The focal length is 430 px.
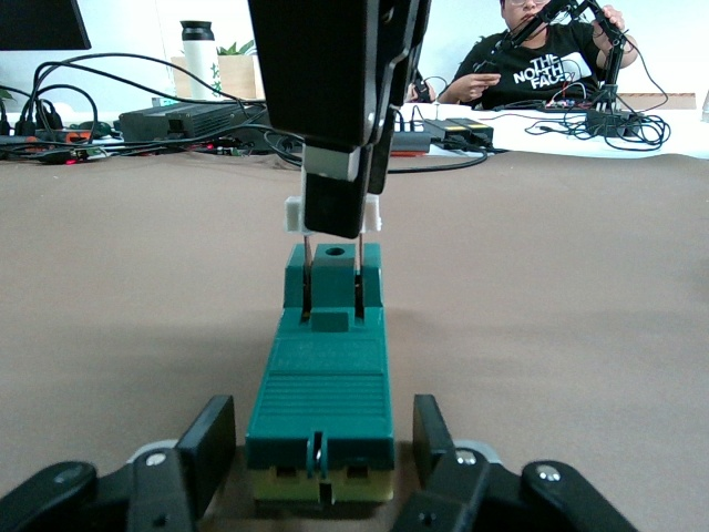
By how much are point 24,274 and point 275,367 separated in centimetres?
24.2

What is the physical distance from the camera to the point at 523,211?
0.392 meters

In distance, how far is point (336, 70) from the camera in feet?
0.378

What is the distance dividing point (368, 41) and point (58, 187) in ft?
1.699

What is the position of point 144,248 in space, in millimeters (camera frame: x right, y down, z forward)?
(-162, -17, 325)

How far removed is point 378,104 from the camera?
5.34 inches

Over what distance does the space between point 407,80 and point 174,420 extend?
0.162m

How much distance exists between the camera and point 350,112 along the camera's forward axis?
12.1 centimetres

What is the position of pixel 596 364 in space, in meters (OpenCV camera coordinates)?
(0.110, 0.043, 0.196)

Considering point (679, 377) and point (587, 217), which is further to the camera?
point (587, 217)

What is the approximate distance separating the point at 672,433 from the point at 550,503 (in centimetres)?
9.9

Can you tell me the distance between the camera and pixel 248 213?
0.395 meters

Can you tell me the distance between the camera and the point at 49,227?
0.368 metres

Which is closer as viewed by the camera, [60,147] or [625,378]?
[625,378]

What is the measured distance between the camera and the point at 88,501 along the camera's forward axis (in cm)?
10.1

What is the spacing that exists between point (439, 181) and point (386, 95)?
1.200 ft

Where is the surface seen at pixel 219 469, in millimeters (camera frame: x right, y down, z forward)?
(-45, 65, 140)

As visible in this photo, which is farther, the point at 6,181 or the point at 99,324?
the point at 6,181

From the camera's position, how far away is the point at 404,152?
638 millimetres

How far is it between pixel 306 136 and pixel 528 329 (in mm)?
155

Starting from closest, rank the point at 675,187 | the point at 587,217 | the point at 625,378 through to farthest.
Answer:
the point at 625,378
the point at 587,217
the point at 675,187

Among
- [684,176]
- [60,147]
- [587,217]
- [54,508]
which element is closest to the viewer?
[54,508]

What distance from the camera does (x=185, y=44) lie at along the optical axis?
91.4 centimetres
